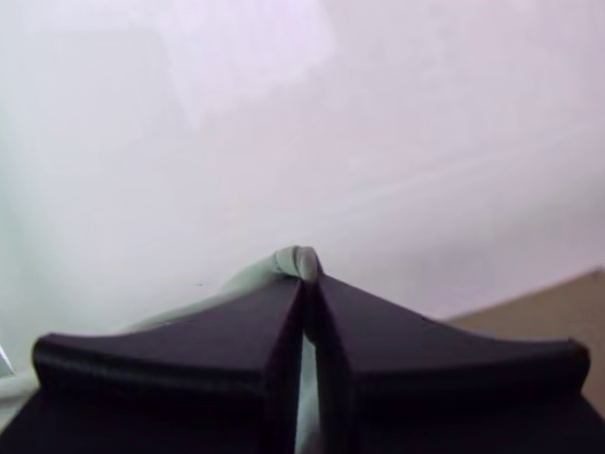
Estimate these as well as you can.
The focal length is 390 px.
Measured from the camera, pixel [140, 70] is 21 in away.
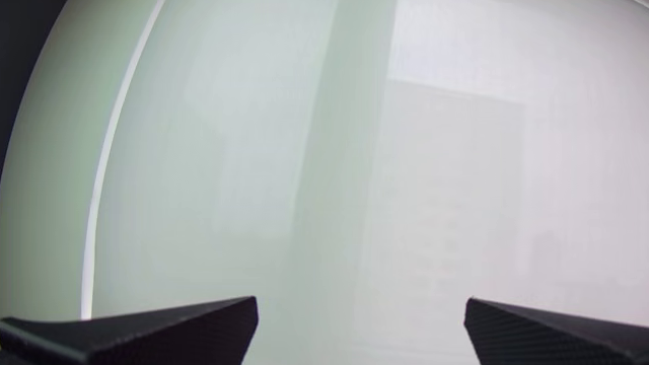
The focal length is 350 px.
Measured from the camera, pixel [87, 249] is 26 in away.
